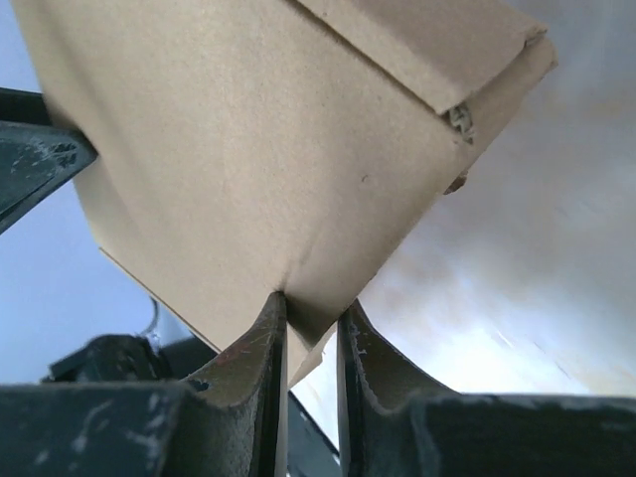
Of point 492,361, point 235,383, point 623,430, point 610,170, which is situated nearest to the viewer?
point 623,430

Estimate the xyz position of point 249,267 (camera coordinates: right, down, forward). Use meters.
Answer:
(-0.021, 0.009, 0.135)

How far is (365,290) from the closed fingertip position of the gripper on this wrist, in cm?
9.4

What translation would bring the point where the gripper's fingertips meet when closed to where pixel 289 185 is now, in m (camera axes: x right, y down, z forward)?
(-0.006, -0.033, -0.051)

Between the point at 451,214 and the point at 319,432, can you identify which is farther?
the point at 319,432

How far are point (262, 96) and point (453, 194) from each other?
0.359 ft

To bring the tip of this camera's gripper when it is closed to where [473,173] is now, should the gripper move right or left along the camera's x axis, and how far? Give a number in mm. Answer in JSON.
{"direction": "right", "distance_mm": 60}

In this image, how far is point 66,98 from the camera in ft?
0.48

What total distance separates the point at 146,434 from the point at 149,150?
0.11m

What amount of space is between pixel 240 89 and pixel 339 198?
1.19 inches

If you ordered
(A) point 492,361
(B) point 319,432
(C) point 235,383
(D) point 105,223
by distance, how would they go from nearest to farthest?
(C) point 235,383, (A) point 492,361, (D) point 105,223, (B) point 319,432

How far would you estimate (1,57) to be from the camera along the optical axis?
0.47 metres

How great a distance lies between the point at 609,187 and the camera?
0.408ft

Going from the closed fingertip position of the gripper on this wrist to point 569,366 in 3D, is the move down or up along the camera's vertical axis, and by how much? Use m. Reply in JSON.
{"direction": "down", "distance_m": 0.023}

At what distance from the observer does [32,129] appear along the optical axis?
0.495ft

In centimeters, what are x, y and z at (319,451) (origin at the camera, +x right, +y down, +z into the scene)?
(0.1, 16.4, 32.8)

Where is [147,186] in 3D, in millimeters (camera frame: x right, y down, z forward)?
(-57, -18, 145)

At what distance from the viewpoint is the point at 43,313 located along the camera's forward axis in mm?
626

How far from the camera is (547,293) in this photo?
0.487 ft

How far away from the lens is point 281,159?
0.09 m

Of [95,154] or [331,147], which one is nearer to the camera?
[331,147]

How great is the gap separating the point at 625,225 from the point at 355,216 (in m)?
0.09

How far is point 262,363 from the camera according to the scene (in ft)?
0.28

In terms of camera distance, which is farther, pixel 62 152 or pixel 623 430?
pixel 62 152

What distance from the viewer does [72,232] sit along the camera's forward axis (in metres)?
0.60

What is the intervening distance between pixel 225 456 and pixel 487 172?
14.0 centimetres

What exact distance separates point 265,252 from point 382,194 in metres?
0.05
